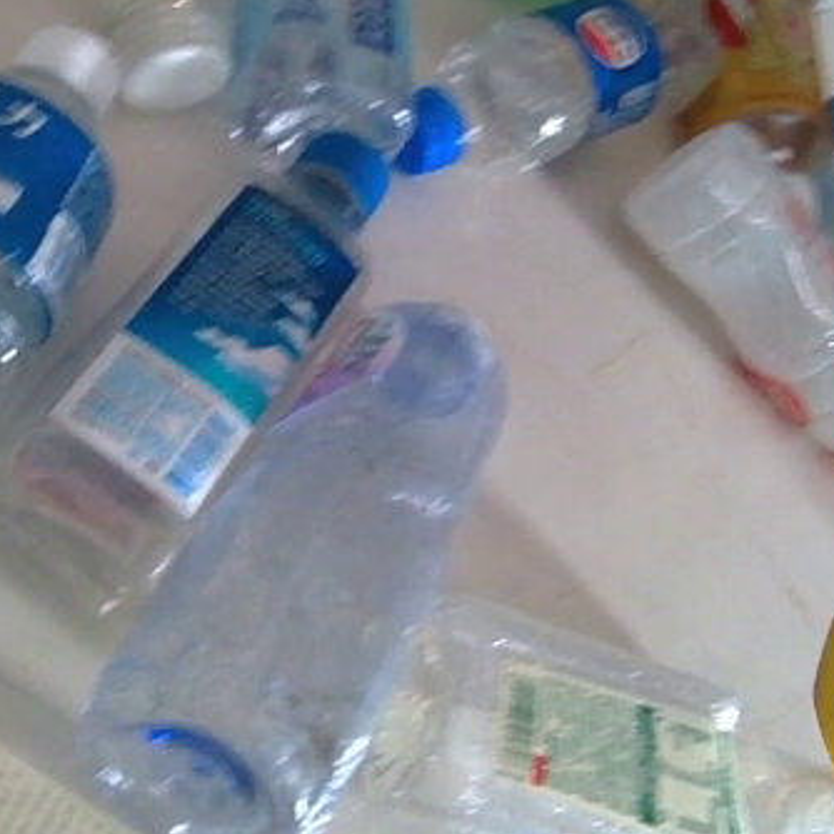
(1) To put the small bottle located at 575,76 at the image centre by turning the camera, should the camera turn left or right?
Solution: Right
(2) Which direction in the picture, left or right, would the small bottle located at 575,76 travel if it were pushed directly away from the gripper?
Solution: Right
